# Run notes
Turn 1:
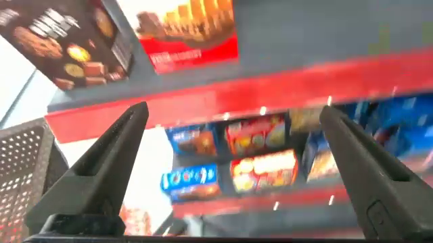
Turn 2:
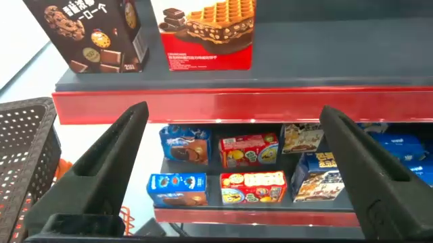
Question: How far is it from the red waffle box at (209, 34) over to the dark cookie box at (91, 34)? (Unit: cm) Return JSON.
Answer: {"estimate_cm": 12.2}

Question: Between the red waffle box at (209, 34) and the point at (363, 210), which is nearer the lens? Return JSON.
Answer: {"estimate": "point at (363, 210)"}

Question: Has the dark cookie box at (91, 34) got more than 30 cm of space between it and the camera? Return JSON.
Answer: {"estimate": false}

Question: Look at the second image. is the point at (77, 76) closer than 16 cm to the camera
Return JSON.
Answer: {"estimate": false}

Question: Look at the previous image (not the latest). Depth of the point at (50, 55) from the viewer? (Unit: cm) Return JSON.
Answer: {"estimate_cm": 22.1}

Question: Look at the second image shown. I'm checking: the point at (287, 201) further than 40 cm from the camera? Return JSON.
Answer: {"estimate": true}

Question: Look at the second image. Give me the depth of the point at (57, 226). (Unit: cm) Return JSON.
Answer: {"estimate_cm": 6.0}

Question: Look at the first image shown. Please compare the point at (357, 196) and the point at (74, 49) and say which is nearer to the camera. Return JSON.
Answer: {"estimate": "point at (357, 196)"}

